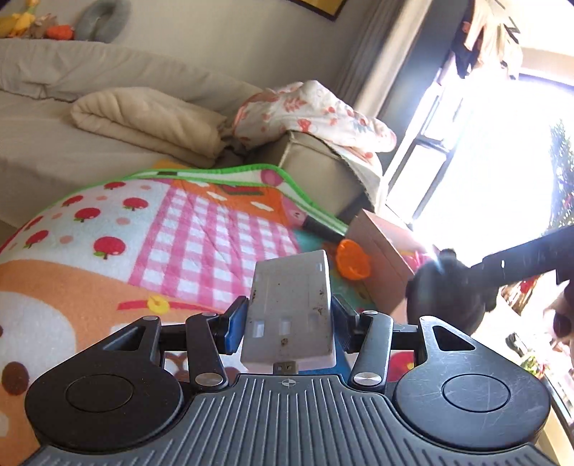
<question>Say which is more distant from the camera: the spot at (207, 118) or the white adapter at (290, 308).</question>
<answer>The spot at (207, 118) is further away.</answer>
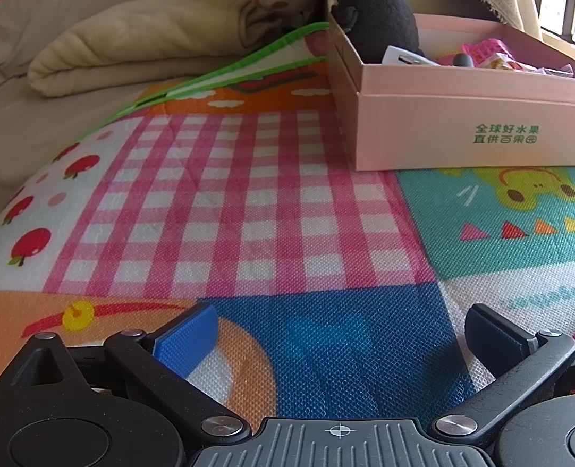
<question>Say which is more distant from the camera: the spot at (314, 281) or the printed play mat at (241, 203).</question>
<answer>The printed play mat at (241, 203) is further away.</answer>
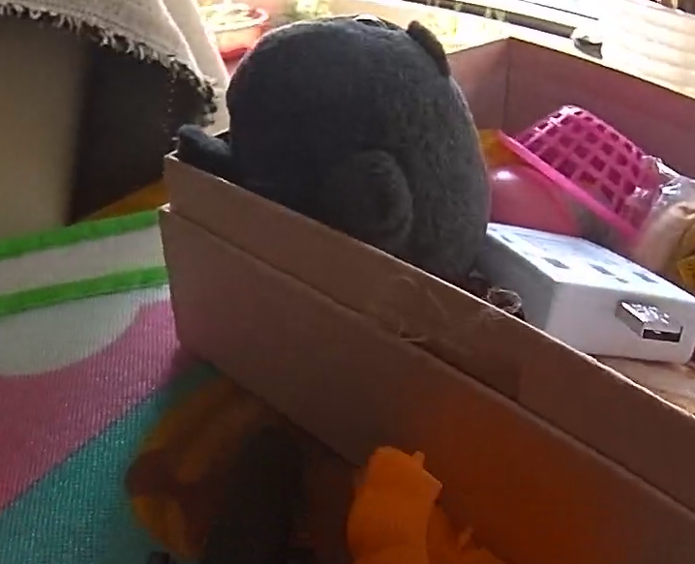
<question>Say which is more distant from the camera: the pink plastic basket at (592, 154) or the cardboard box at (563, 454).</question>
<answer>The pink plastic basket is further away.</answer>
